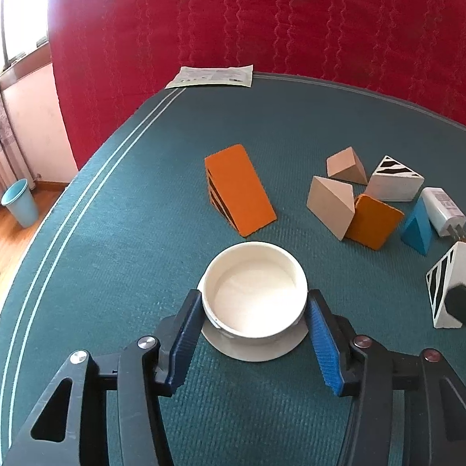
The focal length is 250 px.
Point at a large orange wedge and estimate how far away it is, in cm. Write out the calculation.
Location: (239, 194)
Endpoints: (217, 152), (254, 232)
Apparent size = sqrt((254 - 217)^2 + (232 - 152)^2) = 88 px
Real size ≈ 5.9 cm
Distance = focal length * real size / apparent size = 250 * 5.9 / 88 = 16.8 cm
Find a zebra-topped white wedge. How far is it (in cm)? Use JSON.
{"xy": [394, 180], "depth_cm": 17.4}
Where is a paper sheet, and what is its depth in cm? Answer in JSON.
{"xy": [212, 76], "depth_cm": 36.2}
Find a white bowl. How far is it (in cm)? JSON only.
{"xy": [255, 290], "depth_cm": 12.1}
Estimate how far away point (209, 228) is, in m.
0.167
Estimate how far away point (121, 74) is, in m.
0.428
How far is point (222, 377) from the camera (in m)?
0.107
